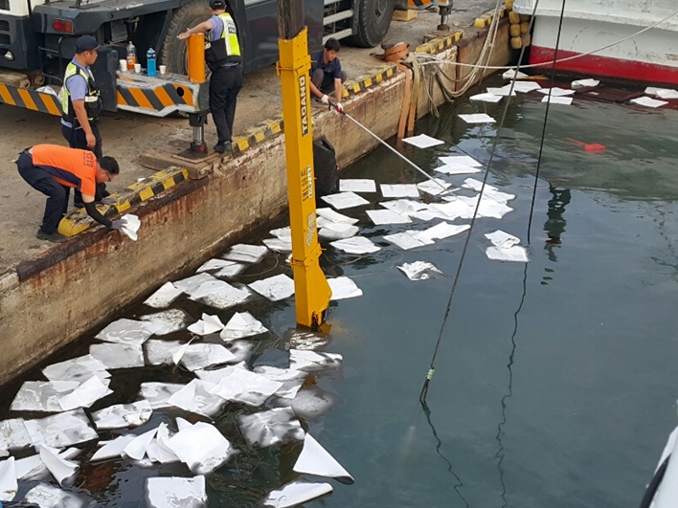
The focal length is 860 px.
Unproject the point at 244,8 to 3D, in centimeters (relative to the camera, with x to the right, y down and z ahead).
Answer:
(-108, -282, 976)

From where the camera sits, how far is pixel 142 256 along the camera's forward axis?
7684mm

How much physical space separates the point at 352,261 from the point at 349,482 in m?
3.34

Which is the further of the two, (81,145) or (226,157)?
(226,157)

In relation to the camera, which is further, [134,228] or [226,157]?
[226,157]

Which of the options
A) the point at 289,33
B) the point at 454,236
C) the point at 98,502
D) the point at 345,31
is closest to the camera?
the point at 98,502

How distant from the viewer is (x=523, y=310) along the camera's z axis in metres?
7.98

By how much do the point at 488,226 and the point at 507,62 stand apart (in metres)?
7.30

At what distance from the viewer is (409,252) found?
8982mm

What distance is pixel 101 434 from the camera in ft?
19.4

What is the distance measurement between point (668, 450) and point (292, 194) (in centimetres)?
500

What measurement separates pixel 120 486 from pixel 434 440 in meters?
2.22

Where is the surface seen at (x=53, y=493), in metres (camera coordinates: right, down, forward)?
(-1.80, 1.51, 5.30)

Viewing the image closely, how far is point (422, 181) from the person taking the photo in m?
11.0

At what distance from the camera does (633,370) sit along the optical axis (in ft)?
23.5

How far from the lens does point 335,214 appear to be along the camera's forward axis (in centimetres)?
966

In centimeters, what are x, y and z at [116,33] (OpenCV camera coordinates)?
(-226, -224, 856)

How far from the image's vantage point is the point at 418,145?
12167mm

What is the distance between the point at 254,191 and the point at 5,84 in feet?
9.18

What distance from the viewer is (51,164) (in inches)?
258

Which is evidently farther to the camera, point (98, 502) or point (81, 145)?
point (81, 145)

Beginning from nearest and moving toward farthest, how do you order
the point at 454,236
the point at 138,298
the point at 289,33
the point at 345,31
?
1. the point at 289,33
2. the point at 138,298
3. the point at 454,236
4. the point at 345,31

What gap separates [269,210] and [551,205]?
10.8ft
